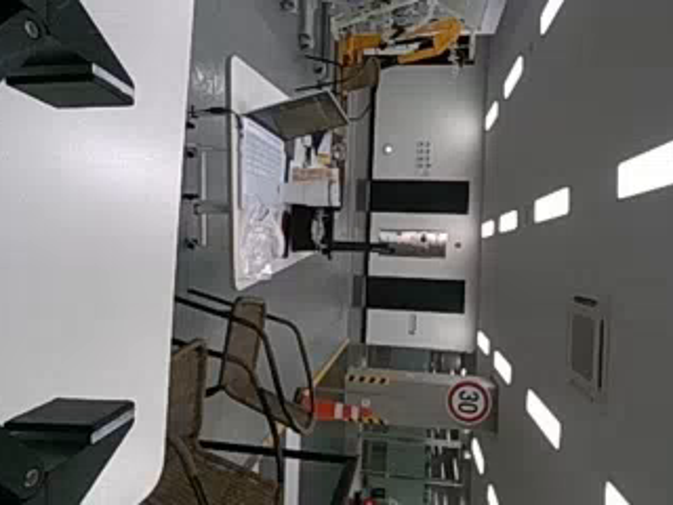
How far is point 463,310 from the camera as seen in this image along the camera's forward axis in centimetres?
993.7

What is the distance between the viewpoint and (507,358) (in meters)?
6.82

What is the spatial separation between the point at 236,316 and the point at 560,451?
13.091 ft

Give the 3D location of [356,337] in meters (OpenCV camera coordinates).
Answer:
(0.446, 1.886, 10.129)

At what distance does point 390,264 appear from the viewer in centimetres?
1023.4

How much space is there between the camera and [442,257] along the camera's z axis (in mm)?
9986

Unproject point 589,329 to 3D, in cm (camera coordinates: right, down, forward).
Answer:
(213.1, 64.6, 377.9)

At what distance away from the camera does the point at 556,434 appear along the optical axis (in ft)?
14.91

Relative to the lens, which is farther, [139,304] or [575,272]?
[575,272]

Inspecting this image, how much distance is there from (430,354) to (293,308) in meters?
6.11

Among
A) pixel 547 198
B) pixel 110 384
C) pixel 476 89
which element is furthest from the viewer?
pixel 476 89

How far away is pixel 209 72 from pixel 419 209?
7841mm

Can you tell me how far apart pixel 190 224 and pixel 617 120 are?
3311mm

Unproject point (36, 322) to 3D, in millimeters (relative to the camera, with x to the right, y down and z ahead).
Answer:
(-283, 67, 434)

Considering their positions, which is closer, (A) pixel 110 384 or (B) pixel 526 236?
(A) pixel 110 384

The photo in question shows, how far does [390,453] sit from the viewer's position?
1060.5 cm

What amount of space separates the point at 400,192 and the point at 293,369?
6.03 metres

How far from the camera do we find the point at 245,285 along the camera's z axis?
1239mm

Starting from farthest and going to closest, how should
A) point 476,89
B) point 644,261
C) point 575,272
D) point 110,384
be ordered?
1. point 476,89
2. point 575,272
3. point 644,261
4. point 110,384

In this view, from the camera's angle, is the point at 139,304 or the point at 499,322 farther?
the point at 499,322

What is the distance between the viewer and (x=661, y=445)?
2.68 metres

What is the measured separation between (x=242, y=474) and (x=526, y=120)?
6.33 meters

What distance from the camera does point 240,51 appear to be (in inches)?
118.39
